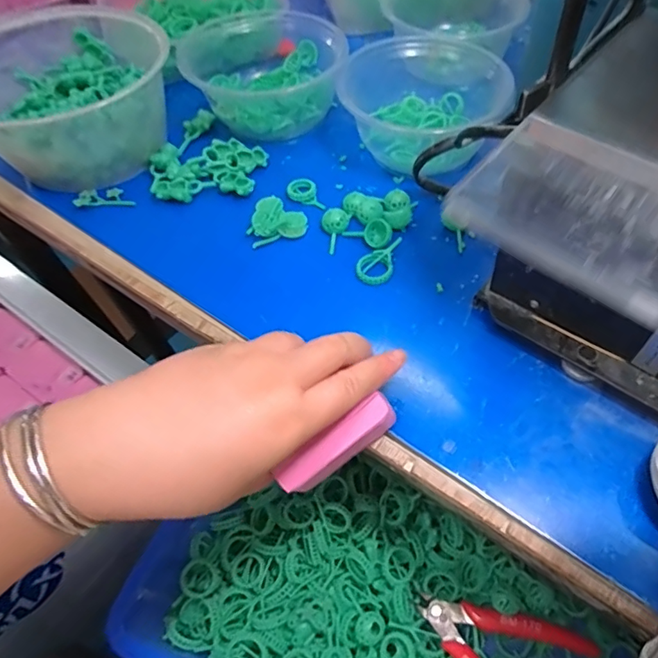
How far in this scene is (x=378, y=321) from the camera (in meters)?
0.338

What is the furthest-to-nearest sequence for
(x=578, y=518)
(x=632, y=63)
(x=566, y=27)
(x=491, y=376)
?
(x=491, y=376) > (x=578, y=518) > (x=632, y=63) > (x=566, y=27)

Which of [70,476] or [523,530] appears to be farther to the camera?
[523,530]

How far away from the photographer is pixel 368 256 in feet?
1.191

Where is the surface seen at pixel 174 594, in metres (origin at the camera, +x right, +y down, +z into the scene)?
(-0.103, 0.184, 0.374)

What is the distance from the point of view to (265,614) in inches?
13.95

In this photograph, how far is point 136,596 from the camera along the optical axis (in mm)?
364

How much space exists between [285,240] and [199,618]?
0.894 ft

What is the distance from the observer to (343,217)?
1.263 feet

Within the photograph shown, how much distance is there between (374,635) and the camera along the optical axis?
34.0 cm

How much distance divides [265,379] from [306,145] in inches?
11.04

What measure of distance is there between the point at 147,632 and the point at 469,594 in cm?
21.9

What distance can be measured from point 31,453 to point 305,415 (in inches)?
4.24

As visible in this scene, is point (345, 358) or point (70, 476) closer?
point (70, 476)

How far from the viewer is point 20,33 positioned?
1.508 feet

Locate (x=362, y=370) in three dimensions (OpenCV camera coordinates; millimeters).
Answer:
(19, 22, 271)

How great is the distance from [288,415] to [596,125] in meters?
0.188

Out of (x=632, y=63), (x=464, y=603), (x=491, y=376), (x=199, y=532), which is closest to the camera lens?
(x=632, y=63)

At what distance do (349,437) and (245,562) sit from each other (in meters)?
0.169

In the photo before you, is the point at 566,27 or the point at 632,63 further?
the point at 632,63

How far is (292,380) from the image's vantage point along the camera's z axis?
253 mm

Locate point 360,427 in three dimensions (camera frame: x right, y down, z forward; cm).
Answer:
(1.9, 5.3, 27.3)

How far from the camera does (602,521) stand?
248 millimetres
